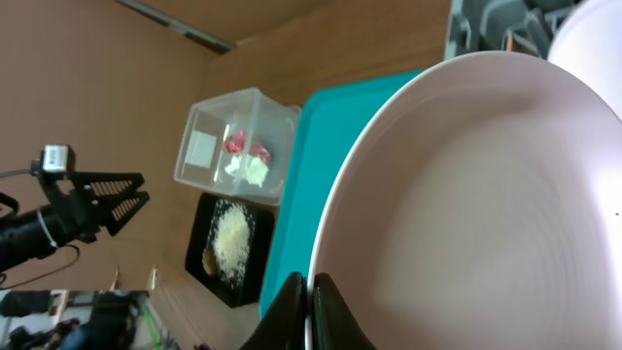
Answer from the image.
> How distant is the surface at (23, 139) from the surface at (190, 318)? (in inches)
The distance is about 24.5 inches.
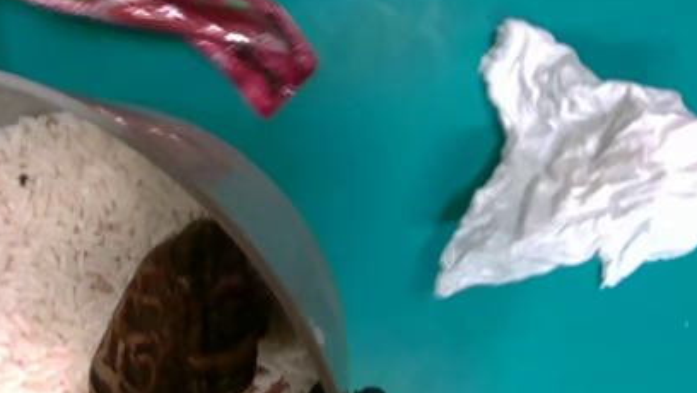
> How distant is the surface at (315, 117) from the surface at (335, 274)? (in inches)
The distance is about 2.3 inches.
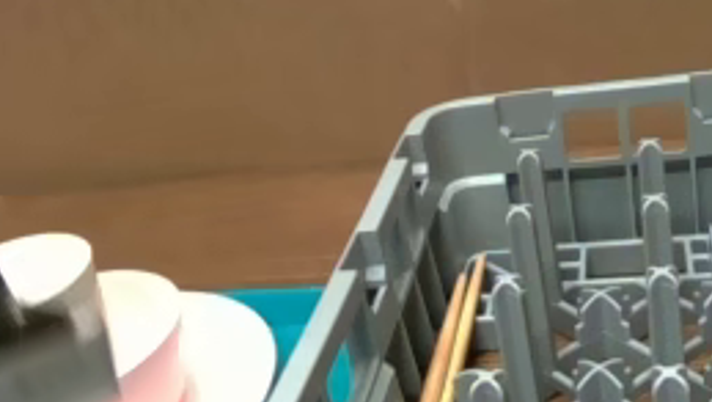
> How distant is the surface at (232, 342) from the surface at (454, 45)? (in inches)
The distance is about 11.0 inches.
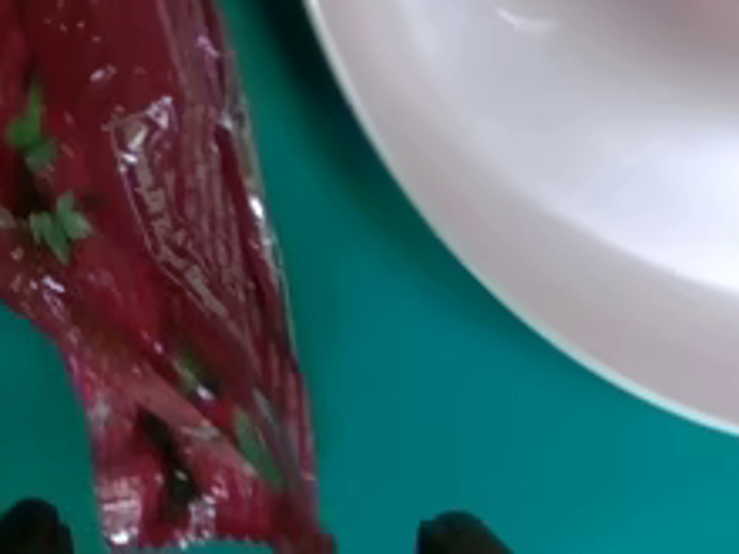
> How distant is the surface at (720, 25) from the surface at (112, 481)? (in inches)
The distance is about 4.1 inches.
